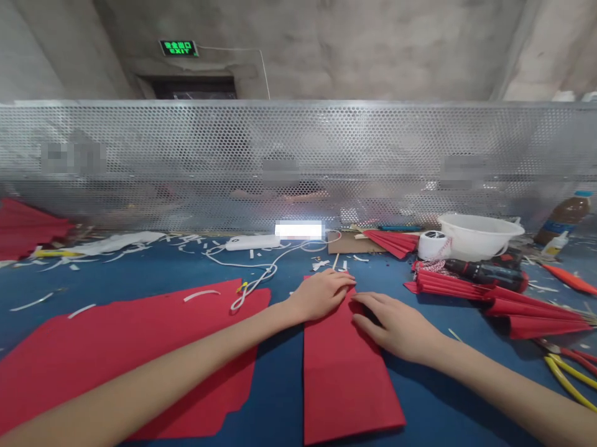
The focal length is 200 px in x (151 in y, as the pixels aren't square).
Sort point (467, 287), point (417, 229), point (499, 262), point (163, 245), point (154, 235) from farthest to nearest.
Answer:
point (154, 235), point (163, 245), point (417, 229), point (499, 262), point (467, 287)

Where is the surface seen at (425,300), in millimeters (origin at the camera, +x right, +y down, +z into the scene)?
(243, 200, 339)

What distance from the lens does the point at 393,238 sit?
523 millimetres

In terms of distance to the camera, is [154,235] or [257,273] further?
[154,235]

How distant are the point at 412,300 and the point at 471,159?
161.5 centimetres

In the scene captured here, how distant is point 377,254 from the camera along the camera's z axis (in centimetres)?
51.7

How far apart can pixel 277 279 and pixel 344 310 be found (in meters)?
0.18

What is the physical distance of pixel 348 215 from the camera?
32.68 inches

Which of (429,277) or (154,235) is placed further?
(154,235)

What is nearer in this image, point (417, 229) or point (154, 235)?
point (417, 229)

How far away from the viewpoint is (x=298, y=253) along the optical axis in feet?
1.85

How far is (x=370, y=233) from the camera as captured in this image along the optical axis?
57.2 cm

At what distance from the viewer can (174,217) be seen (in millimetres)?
946

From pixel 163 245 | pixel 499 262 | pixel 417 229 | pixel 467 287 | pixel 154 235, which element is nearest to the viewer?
pixel 467 287

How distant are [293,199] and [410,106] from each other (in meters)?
1.69

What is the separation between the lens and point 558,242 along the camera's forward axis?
40.1 centimetres

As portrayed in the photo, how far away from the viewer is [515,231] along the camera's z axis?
1.196ft

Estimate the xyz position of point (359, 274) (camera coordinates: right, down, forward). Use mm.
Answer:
(143, 161, 441)

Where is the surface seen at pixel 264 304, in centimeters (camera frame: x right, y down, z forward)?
(-6.2, 20.6, 39.6)

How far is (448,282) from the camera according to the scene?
348mm

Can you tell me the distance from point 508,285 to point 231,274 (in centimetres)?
59.4

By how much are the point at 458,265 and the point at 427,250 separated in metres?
0.08

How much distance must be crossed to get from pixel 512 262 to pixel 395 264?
10.51 inches
